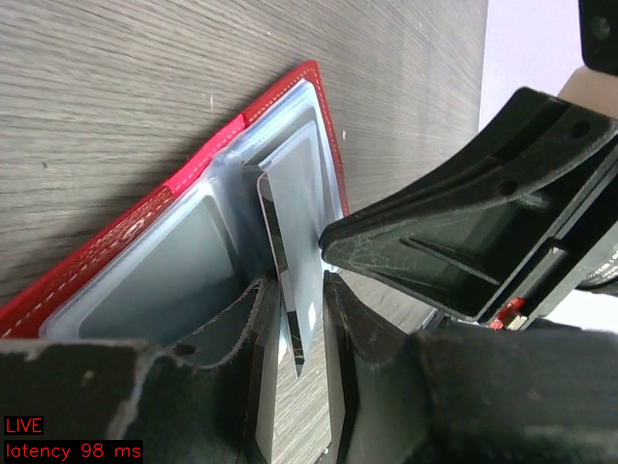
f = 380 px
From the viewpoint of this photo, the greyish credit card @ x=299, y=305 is 0.15 metres away.
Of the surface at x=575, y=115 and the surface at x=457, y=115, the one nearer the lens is the surface at x=575, y=115.
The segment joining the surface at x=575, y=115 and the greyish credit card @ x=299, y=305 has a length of 0.13 metres.
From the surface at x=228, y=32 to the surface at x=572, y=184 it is 0.14 metres.
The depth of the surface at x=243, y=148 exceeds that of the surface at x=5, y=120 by 0.06 metres.
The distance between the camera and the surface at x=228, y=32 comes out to 0.13 metres.
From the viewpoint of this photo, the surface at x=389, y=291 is 0.31 metres away.
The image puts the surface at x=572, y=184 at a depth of 0.15 metres.
